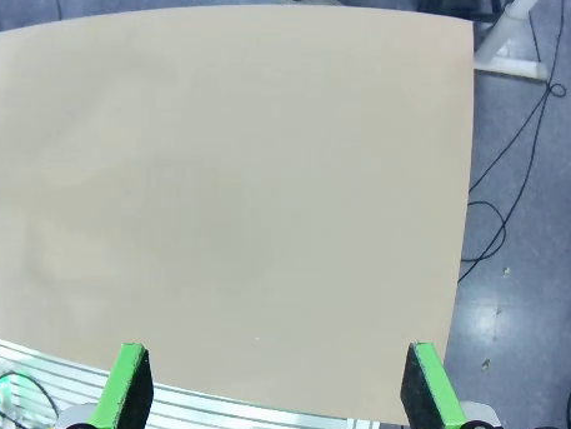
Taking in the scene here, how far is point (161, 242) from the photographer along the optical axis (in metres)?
0.666

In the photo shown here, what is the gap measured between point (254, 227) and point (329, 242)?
108mm

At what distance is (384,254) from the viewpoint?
24.08 inches

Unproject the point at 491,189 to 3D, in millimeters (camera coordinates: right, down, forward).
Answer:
(696, -90, 1424)

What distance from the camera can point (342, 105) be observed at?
0.620 metres

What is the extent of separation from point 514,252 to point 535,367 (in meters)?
0.431

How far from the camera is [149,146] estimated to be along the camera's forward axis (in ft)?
2.192

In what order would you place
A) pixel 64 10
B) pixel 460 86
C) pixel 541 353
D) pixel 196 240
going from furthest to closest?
1. pixel 64 10
2. pixel 541 353
3. pixel 196 240
4. pixel 460 86

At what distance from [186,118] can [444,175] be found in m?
0.381

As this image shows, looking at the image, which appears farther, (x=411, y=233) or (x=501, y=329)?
(x=501, y=329)

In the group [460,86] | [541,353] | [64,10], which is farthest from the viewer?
[64,10]

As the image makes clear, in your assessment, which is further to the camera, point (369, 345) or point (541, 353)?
point (541, 353)

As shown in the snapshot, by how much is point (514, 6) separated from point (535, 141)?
613 millimetres

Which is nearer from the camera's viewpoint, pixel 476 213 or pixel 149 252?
pixel 149 252

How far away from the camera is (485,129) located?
1.423 m

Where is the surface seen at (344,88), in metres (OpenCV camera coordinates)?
(0.083, -0.178, 0.620)

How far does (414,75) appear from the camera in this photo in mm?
604

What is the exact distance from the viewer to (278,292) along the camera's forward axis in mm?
637

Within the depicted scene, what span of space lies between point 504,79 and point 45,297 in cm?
150.2

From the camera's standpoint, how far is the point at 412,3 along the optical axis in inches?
56.90

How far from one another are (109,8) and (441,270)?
1.683 m

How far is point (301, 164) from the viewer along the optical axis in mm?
630

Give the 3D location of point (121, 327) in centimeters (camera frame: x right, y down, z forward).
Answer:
(-26.2, 17.9, 67.9)
